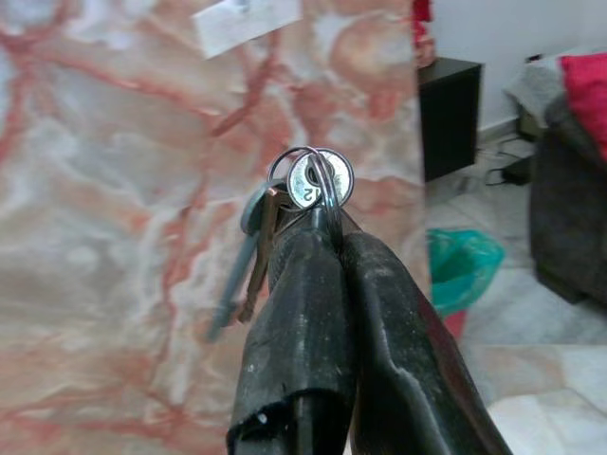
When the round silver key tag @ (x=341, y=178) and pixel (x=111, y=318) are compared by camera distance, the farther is pixel (x=111, y=318).
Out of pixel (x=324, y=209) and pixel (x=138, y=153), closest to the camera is pixel (x=324, y=209).
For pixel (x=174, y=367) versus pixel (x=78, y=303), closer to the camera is pixel (x=78, y=303).
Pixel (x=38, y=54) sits 27 centimeters from the camera.
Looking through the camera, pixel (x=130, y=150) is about 32 centimeters away.
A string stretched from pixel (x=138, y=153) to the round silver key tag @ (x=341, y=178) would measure 28 centimeters.
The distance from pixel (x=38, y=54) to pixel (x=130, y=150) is 9 centimeters.
